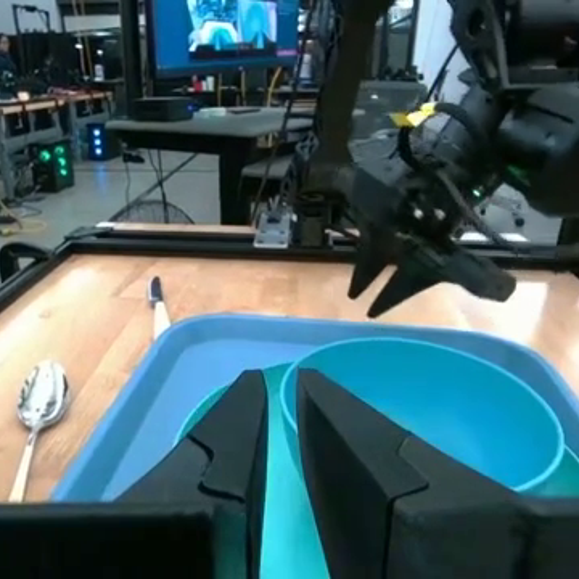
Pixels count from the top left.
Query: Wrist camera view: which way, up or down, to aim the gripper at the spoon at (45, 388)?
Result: Down.
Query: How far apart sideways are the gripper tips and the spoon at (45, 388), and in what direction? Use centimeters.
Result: 16.0 centimetres to the left.
